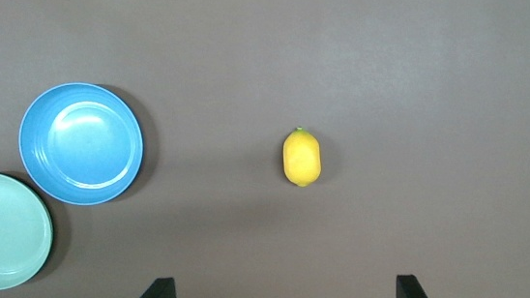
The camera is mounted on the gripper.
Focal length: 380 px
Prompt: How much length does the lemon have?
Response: 9.1 cm

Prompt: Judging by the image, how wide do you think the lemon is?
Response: 5.9 cm

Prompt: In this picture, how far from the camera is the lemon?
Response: 55.6 cm

